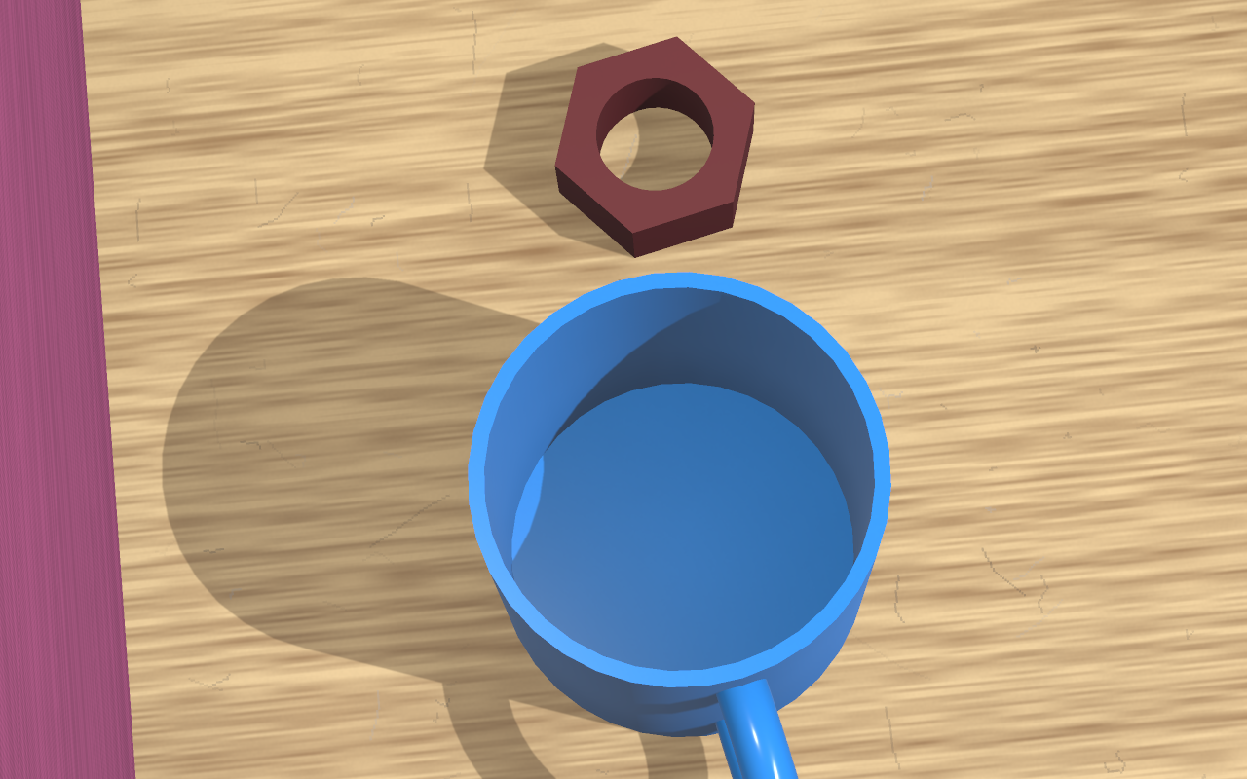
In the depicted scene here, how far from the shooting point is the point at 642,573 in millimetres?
632

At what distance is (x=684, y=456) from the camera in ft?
2.092

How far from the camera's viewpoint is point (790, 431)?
638mm

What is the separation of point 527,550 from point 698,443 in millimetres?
43

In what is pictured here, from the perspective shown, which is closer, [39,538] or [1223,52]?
[39,538]

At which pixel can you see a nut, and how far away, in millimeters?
[632, 92], 645 millimeters

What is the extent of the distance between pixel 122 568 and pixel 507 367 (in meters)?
0.124

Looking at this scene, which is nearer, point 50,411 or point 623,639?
point 50,411

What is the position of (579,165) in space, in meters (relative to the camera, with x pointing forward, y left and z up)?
(0.635, 0.009, 0.047)

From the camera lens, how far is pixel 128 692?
63.2 centimetres

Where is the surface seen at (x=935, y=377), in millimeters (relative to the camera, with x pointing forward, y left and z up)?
(644, -67, 3)

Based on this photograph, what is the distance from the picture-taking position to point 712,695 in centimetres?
56.2

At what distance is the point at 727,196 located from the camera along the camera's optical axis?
0.633m

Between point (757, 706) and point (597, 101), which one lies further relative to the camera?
point (597, 101)

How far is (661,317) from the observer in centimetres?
58.4

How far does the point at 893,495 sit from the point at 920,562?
0.015 metres

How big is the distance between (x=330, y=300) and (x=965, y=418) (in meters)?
0.139

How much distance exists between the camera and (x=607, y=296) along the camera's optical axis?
56.2cm
